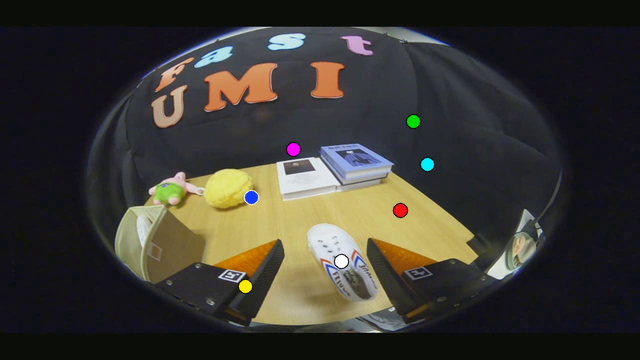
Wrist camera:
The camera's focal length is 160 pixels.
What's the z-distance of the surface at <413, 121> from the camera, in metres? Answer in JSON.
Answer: {"result_m": 0.944}
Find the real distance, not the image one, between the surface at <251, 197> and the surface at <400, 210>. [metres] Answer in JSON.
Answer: {"result_m": 0.445}
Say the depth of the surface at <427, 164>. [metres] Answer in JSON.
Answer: {"result_m": 1.000}
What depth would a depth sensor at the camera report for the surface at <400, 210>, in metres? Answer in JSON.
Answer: {"result_m": 0.400}
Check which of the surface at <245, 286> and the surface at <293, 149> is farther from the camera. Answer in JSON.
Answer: {"result": "surface at <293, 149>"}
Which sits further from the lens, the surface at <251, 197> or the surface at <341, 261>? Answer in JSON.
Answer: {"result": "surface at <251, 197>"}
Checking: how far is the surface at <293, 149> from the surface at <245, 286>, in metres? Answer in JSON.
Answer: {"result_m": 0.846}
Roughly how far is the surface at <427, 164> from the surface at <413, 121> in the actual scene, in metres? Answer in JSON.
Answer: {"result_m": 0.365}
